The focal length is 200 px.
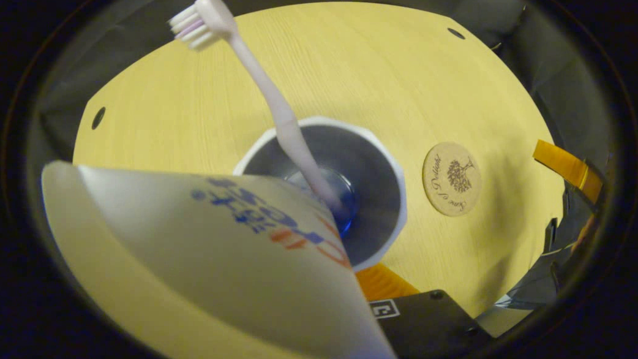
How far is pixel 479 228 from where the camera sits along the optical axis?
18.3 cm

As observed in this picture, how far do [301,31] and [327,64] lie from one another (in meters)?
0.112

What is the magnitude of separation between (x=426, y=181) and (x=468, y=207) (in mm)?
76

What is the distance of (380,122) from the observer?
0.205 m

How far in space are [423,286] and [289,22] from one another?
0.512 meters

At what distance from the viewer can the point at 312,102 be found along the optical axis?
21.0 centimetres

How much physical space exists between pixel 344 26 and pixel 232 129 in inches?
11.14

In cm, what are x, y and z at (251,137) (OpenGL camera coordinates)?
(-7.6, 5.3, -20.4)

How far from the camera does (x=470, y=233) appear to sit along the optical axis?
183mm

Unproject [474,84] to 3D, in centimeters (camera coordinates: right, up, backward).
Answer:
(27.5, 18.3, -21.7)

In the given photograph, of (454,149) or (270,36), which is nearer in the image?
(454,149)

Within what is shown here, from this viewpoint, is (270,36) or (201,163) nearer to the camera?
(201,163)

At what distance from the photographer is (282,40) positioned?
231mm

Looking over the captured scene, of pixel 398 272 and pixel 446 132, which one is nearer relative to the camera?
pixel 398 272

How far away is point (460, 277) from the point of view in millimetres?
173

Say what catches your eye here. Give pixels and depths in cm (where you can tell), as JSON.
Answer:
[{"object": "toothbrush", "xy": [259, 84]}, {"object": "toothpaste tube", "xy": [223, 274]}, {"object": "coaster", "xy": [451, 178], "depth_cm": 18.9}, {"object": "white cup", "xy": [397, 188]}]

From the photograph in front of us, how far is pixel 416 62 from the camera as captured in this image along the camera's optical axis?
22.2 centimetres

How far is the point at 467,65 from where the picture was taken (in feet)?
0.735
